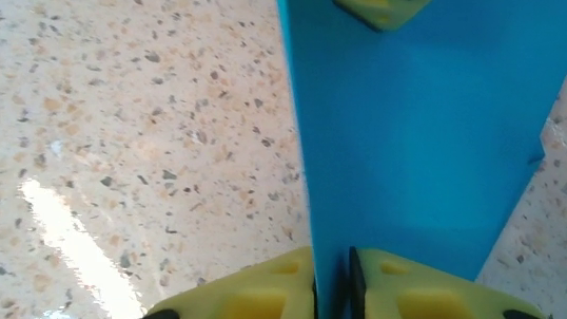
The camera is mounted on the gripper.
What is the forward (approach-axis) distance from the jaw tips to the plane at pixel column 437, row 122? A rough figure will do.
4 centimetres
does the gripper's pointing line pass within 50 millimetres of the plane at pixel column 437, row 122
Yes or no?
Yes
